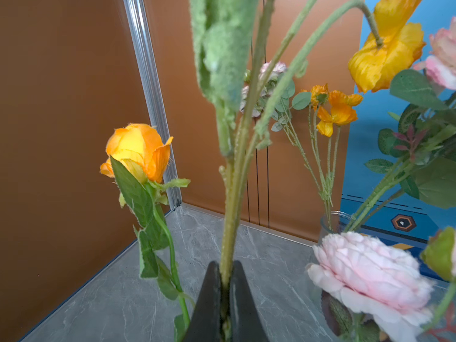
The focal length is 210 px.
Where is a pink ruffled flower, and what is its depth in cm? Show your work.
Position in the image: (369, 273)
Edge pixels: (352, 311), (397, 249)
Span in the image = sqrt((397 - 352)^2 + (311 - 249)^2) = 77 px
Actual span ≈ 4.8 cm
Distance from the camera = focal length * actual span / span in the image = 210 * 4.8 / 77 = 13.1 cm
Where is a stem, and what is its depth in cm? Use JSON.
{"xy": [446, 298], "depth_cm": 11.9}
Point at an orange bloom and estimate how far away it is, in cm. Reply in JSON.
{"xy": [135, 145], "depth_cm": 19.2}
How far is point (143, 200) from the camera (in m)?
0.174
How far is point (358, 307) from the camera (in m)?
0.122
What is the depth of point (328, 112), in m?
0.337
